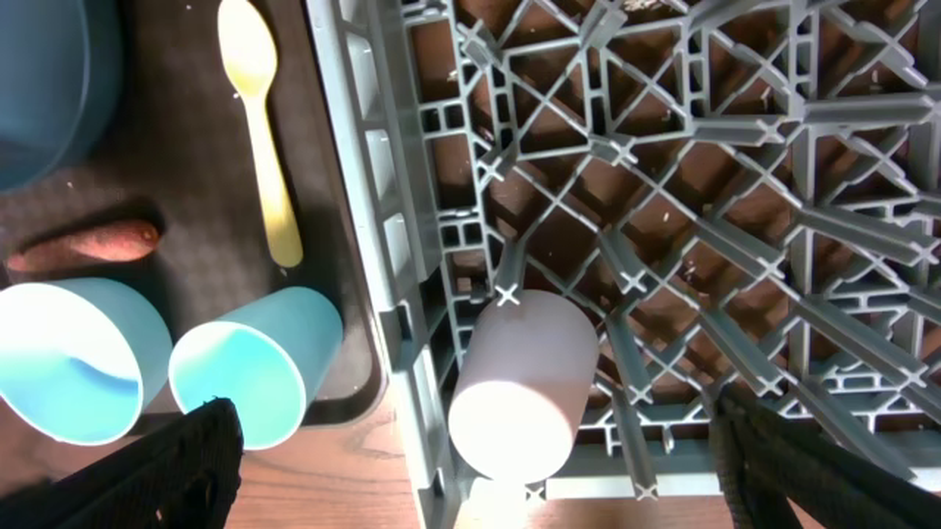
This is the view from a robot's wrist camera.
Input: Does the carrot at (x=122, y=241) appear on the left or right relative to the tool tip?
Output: left
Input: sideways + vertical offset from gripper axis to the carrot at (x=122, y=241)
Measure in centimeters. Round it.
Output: left by 22cm, then down by 4cm
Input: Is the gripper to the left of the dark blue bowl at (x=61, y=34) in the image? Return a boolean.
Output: false
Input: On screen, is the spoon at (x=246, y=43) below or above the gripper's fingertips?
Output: above
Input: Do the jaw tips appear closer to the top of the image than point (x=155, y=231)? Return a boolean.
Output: false
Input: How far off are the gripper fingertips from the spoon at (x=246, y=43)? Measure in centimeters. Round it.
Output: approx. 27cm
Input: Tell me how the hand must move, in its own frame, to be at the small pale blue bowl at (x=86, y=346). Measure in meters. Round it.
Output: left by 0.29m, then down by 0.14m, then forward by 0.23m
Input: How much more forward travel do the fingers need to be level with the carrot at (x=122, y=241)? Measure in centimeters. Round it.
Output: approx. 21cm
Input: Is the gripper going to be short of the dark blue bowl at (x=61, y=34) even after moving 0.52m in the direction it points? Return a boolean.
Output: false
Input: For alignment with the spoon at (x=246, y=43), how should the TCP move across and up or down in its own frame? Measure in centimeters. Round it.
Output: left by 13cm, then up by 7cm
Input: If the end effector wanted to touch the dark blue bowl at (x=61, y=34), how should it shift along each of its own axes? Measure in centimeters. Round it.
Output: left by 25cm, then up by 8cm, then forward by 25cm
